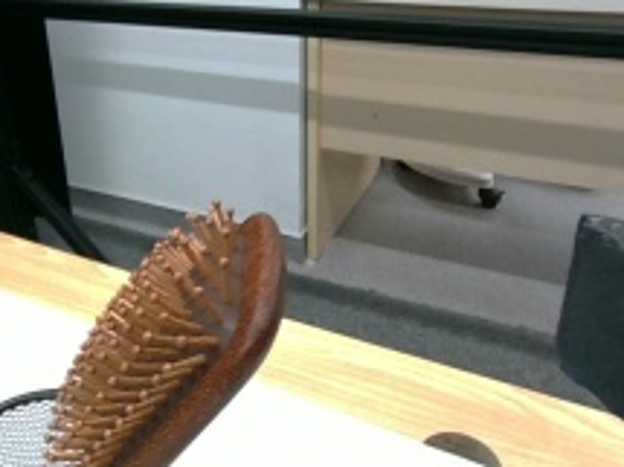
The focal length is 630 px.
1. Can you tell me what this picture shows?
A wooden hairbrush stands out in front of a light wood-topped desk, with a black mesh item at the lower left and office furniture on a grey floor behind.
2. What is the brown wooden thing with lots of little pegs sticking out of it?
It is a wooden hairbrush.
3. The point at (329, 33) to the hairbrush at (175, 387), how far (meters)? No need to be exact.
Close to 0.9m.
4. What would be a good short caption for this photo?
Wooden hairbrush at an office desk
